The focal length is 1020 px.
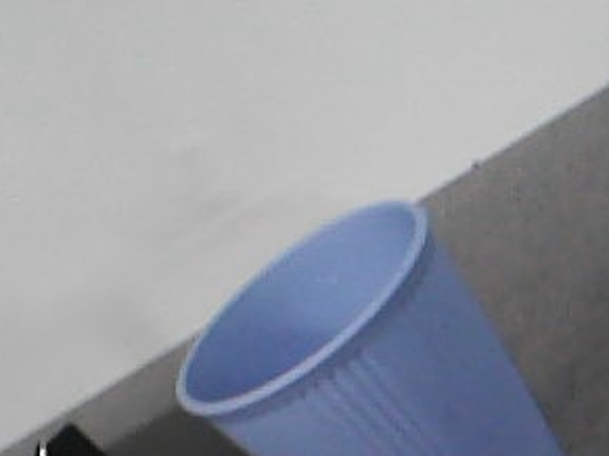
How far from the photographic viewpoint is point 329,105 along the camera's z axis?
58.6 centimetres

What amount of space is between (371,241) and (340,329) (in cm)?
3.1

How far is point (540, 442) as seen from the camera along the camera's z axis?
0.917 feet

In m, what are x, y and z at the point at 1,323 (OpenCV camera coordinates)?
(-0.187, 0.060, 0.673)

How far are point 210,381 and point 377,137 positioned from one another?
0.32 meters

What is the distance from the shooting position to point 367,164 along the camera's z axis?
59.9 centimetres

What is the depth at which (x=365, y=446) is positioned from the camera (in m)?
0.25

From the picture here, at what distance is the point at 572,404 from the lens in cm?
34.8

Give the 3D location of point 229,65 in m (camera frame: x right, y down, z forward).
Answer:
(-0.040, -0.089, 0.582)

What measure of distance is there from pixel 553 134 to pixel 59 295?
318mm

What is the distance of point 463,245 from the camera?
1.684 feet

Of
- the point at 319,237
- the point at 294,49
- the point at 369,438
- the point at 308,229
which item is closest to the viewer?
the point at 369,438

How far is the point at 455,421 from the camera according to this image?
257mm

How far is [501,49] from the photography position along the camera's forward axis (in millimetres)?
561

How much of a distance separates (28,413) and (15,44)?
24.9cm

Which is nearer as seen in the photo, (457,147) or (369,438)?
(369,438)

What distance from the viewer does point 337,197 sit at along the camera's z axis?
0.61 metres

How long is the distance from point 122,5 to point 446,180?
20.1cm

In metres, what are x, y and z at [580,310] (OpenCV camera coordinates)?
(0.109, 0.033, 0.395)

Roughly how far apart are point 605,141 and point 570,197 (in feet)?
0.15

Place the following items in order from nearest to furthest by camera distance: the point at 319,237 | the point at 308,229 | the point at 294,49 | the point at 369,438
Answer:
1. the point at 369,438
2. the point at 319,237
3. the point at 294,49
4. the point at 308,229

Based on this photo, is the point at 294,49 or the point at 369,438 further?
the point at 294,49
